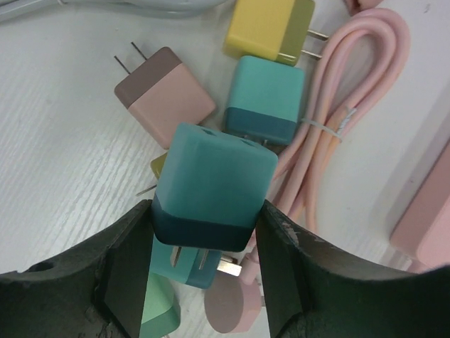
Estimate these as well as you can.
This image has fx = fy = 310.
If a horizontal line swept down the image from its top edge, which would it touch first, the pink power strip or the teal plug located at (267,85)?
The teal plug.

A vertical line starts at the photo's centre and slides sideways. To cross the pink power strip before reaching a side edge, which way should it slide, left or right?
Right.

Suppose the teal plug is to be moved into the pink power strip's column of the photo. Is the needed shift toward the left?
No.

